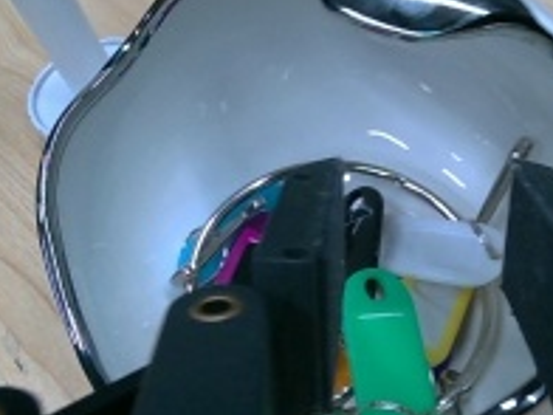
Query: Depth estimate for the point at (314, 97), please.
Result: roughly 18 cm
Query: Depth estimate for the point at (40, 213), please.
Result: roughly 15 cm
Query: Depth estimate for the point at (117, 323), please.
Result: roughly 16 cm
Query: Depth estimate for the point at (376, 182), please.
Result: roughly 19 cm
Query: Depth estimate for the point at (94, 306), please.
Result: roughly 15 cm
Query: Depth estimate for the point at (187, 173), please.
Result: roughly 19 cm
